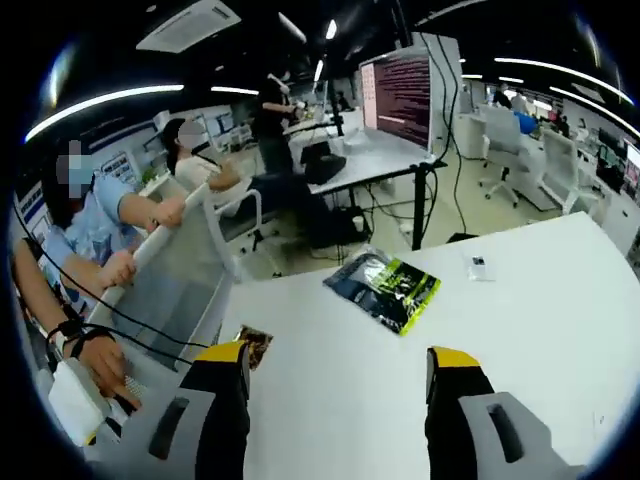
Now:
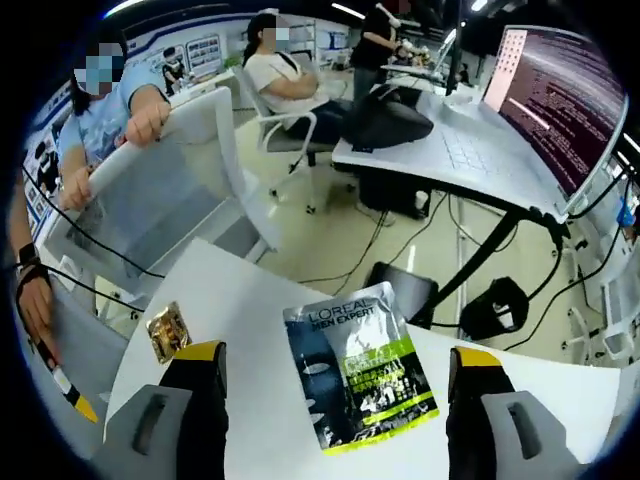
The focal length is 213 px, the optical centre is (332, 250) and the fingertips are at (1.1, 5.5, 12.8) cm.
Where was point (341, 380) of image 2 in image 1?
[376, 292]
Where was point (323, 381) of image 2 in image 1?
[368, 297]
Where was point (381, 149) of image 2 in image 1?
[330, 179]
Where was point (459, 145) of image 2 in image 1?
[365, 160]
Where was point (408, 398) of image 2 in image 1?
[417, 282]
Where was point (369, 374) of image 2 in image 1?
[388, 281]
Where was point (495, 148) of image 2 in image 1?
[382, 151]
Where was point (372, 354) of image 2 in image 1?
[382, 274]
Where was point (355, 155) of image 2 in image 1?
[321, 187]
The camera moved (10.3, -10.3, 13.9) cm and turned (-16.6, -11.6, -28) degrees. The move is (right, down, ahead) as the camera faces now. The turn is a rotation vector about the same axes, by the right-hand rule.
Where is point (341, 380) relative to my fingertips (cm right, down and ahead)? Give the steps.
Same point in image 1: (376, 292)
Lens distortion: too large to triangulate
Estimated depth ≈ 16.7 cm
Right of the camera ≈ 0.8 cm
Down from the camera ≈ 11.9 cm
From the fingertips = (right, down, depth) − fingertips = (0.8, 11.9, 16.7) − (1.1, 5.5, 12.8) = (-0.3, 6.4, 3.9) cm
Would closing now pinch that exact spot? no
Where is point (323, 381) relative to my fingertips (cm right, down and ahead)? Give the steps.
Same point in image 1: (368, 297)
Lens distortion: too large to triangulate
Estimated depth ≈ 16.8 cm
Right of the camera ≈ -0.8 cm
Down from the camera ≈ 12.1 cm
From the fingertips = (right, down, depth) − fingertips = (-0.8, 12.1, 16.8) − (1.1, 5.5, 12.8) = (-1.9, 6.6, 4.0) cm
Would closing now pinch that exact spot? no
